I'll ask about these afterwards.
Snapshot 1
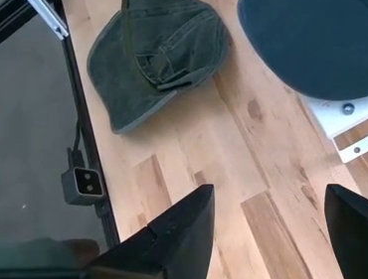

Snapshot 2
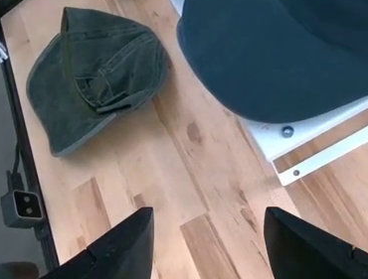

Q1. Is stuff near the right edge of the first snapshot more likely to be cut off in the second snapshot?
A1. no

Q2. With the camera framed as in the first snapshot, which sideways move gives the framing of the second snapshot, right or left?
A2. right

